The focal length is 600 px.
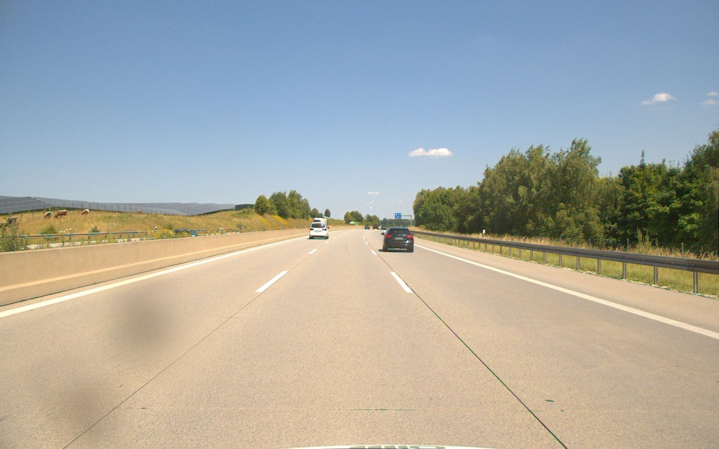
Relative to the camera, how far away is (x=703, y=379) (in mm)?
6087

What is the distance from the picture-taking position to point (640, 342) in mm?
8101

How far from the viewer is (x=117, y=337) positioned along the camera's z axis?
796cm

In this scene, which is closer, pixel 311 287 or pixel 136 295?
pixel 136 295

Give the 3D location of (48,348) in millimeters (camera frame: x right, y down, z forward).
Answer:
(-3842, 1473, 7320)

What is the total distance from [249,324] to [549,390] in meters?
4.92

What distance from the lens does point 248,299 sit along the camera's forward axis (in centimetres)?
1213

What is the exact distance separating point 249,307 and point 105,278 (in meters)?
6.41

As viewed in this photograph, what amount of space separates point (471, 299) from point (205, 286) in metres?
6.34

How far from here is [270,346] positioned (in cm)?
760

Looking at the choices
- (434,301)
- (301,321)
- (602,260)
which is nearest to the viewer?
(301,321)

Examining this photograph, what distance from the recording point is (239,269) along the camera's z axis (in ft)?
64.0

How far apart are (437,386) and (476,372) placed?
0.73 metres

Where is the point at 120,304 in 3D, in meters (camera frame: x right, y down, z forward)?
(-4.54, 1.47, 11.21)

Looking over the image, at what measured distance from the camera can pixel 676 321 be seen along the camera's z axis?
9.99 m

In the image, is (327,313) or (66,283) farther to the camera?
(66,283)

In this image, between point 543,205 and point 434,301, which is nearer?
point 434,301

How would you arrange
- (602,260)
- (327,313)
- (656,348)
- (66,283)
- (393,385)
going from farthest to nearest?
1. (602,260)
2. (66,283)
3. (327,313)
4. (656,348)
5. (393,385)

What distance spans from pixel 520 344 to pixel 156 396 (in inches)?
181

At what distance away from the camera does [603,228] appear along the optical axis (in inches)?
2570

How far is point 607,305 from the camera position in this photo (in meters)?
11.9

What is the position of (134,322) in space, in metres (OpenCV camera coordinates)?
(-3.52, 1.49, 9.24)

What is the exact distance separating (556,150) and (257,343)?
64.5 meters
